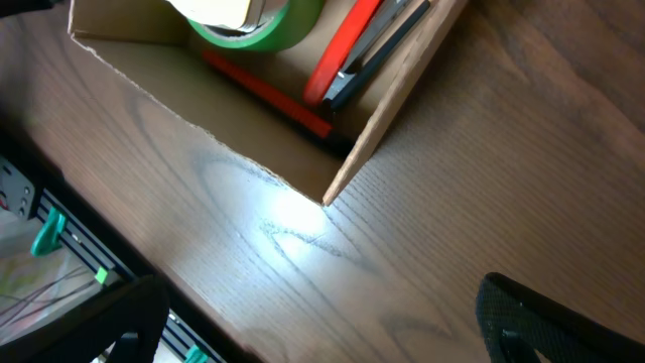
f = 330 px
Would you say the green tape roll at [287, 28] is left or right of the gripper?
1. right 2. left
2
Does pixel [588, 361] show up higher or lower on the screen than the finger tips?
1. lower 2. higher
1
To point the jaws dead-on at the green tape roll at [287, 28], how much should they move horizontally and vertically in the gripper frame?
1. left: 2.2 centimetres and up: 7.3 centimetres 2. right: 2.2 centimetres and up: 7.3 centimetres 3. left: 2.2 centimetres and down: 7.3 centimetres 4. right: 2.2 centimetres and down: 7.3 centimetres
1
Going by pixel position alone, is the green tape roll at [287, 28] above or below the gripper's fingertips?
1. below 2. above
2
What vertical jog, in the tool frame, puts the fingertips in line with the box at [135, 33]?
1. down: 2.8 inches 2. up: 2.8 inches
2
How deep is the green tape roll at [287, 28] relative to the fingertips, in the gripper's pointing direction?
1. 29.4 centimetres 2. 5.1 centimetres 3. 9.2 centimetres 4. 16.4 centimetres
4
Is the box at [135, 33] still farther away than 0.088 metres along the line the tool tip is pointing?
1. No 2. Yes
2
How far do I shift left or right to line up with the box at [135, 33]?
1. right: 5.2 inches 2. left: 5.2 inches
2
